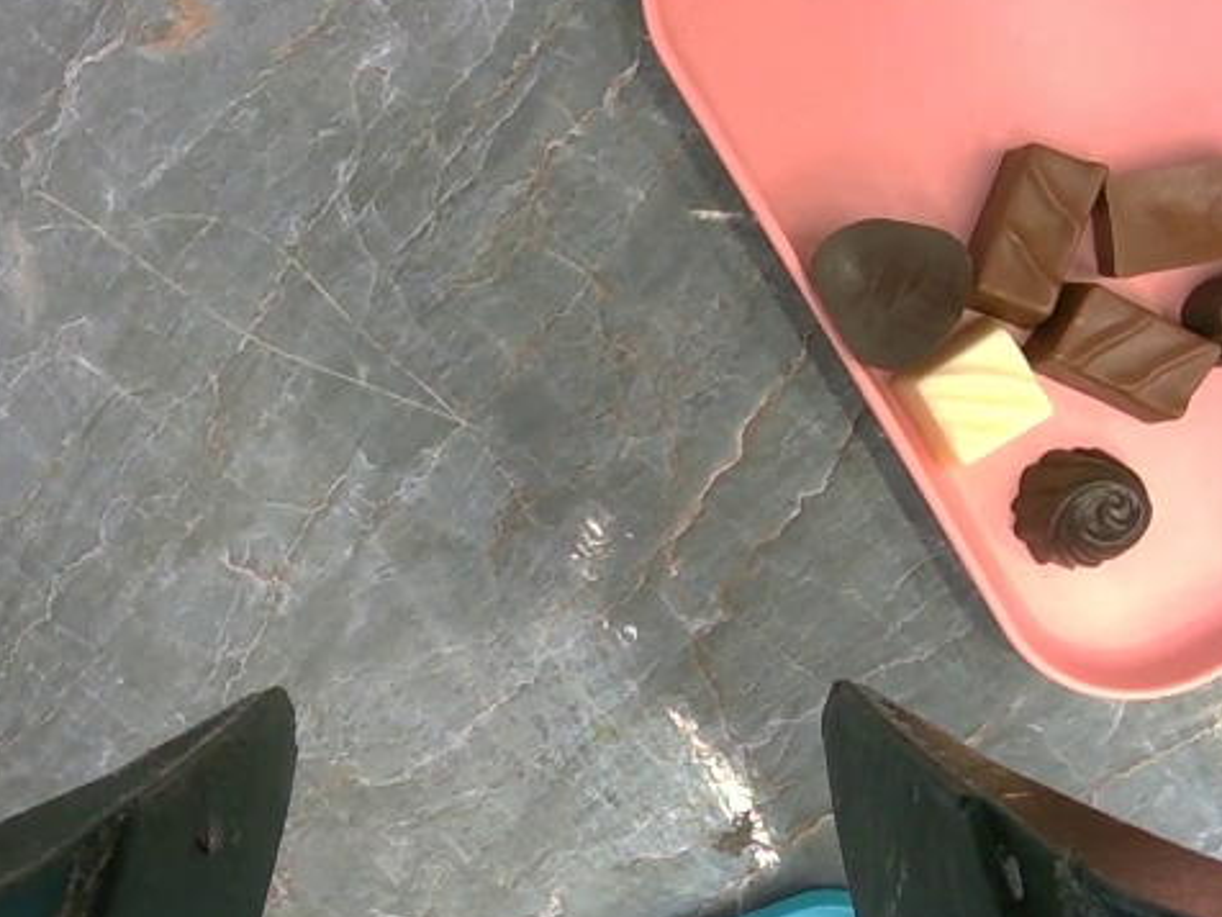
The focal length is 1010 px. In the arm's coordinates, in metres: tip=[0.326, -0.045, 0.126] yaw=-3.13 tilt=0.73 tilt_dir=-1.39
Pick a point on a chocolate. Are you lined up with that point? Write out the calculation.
Chocolate: pixel (1213, 209)
Going straight down, the gripper lands at: (631, 584)
Gap right in the picture ≈ 0.125 m
Gap up in the picture ≈ 0.085 m
Picture right, in the arm's axes = (cos(yaw), sin(yaw)) = (cos(-3.13), sin(-3.13)) = (-1.000, -0.012)
Picture up, in the arm's axes = (-sin(yaw), cos(yaw)) = (0.012, -1.000)
Move = gap right · picture right + gap up · picture up = 0.125 · (-1.000, -0.012) + 0.085 · (0.012, -1.000) = (-0.124, -0.087) m
Target = tip + move = (0.326, -0.045) + (-0.124, -0.087) = (0.202, -0.132) m
Distance to move = √((-0.124)² + (-0.087)²) = 0.151 m
Lined up (within 0.02 m)? 0.151 ≥ 0.02, so no
